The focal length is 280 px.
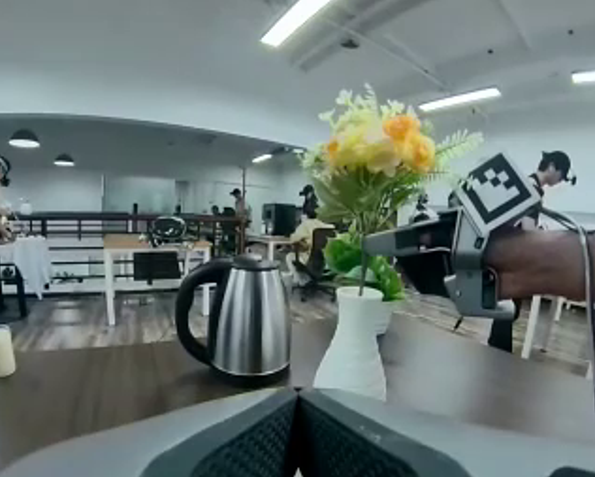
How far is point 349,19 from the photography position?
290.5cm

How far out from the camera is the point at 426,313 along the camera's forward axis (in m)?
3.187

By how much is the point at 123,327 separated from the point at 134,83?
2.719 meters

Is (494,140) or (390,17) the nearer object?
(390,17)

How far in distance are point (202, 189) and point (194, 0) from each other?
3.195 metres

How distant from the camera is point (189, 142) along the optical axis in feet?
16.339

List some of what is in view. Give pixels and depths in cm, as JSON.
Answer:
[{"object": "flowers", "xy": [379, 151], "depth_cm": 29.4}, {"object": "vase", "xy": [351, 342], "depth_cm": 33.3}]

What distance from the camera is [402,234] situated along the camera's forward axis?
0.313 m

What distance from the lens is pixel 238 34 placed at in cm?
328.3

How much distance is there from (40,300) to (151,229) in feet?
5.536

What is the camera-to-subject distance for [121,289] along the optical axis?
3083 millimetres

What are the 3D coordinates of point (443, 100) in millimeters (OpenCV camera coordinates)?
(2016, -1922, 3542)

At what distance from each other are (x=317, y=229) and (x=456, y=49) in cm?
301.4

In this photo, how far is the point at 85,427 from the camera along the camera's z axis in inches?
11.24

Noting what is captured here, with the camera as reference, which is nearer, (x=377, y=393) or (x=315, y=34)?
(x=377, y=393)

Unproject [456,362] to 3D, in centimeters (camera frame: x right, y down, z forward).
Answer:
(36.2, 27.8, 56.5)

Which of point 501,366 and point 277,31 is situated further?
point 277,31

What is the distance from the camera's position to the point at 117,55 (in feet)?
8.855
